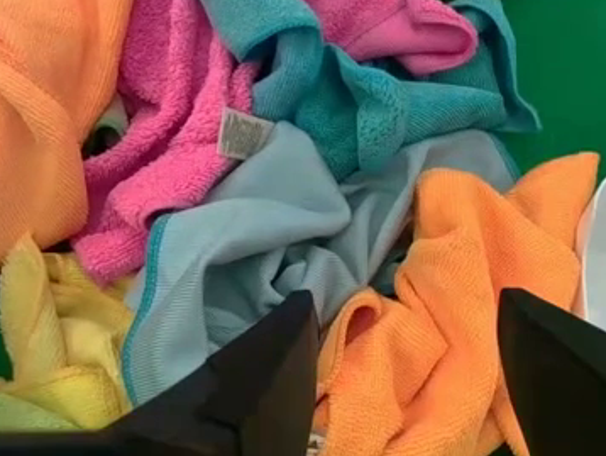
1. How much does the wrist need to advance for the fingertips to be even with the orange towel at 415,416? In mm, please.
97 mm
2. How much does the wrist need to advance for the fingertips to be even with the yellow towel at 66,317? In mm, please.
145 mm
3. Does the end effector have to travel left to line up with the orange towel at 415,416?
No
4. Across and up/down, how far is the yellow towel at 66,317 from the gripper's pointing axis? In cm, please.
Left by 15.5 cm, then down by 8.3 cm
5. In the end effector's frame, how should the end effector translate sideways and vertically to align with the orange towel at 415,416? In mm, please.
Right by 17 mm, then down by 102 mm
